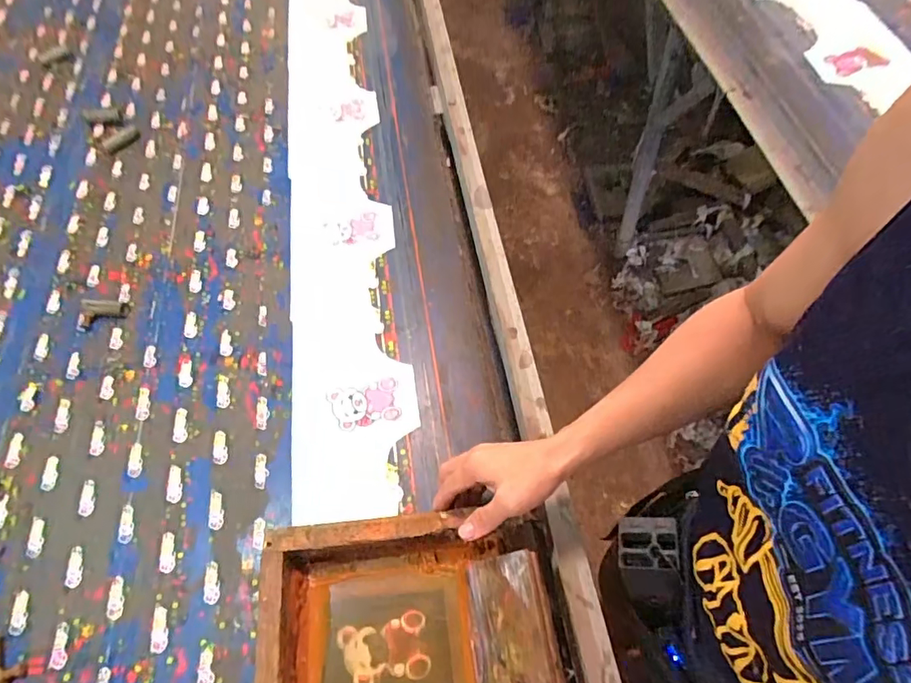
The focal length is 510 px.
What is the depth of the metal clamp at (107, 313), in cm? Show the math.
Edges: (78, 320), (129, 304)
Actual size ≈ 7.3 cm
Size in pixels = √((129 - 78)² + (320 - 304)²) = 53 px
Depth = focal length · actual size / size in pixels = 510 · 7.3 / 53 = 70.2 cm
